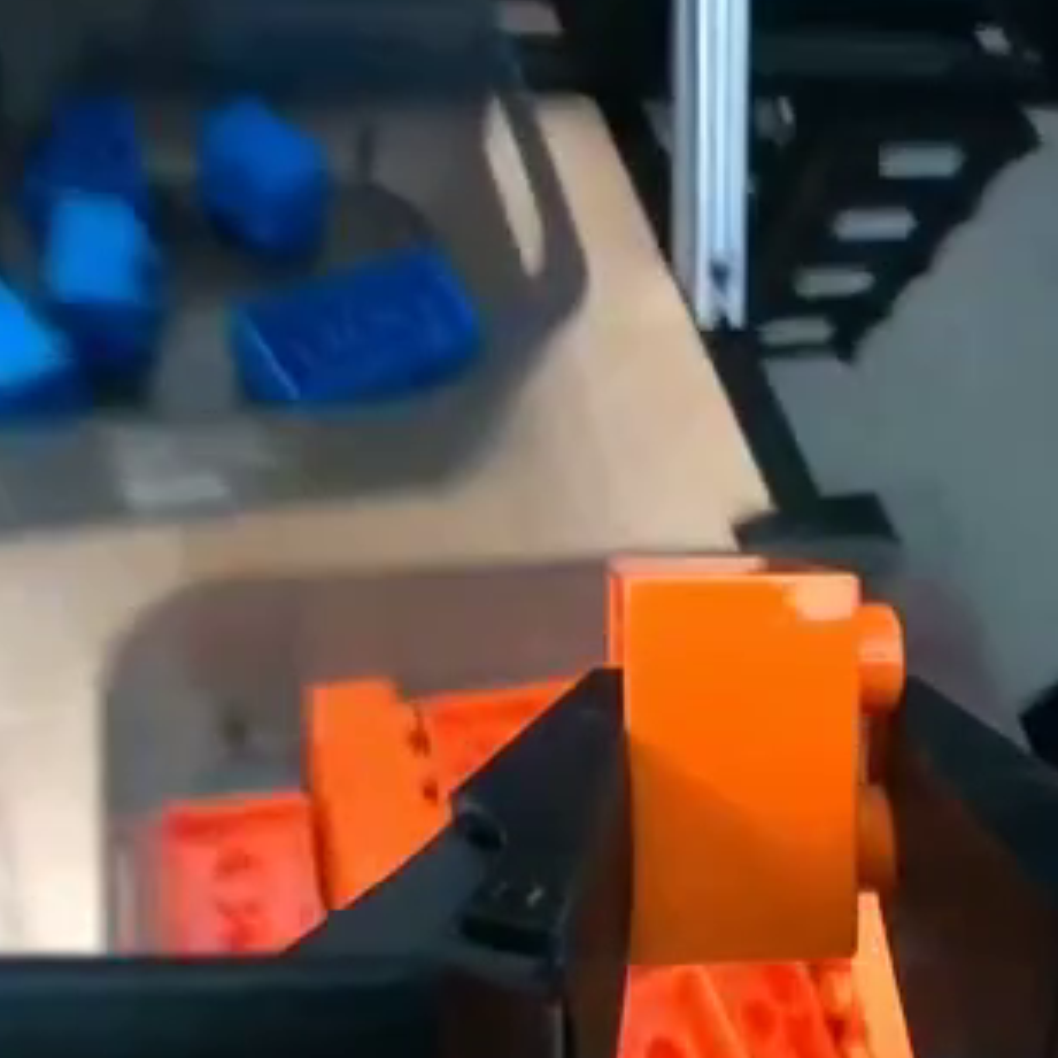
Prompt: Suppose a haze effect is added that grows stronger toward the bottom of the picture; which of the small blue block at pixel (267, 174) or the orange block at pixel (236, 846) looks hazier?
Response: The orange block

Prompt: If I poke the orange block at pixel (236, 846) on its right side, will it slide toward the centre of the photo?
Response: No

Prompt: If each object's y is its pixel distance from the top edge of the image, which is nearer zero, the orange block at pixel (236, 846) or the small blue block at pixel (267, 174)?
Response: The small blue block

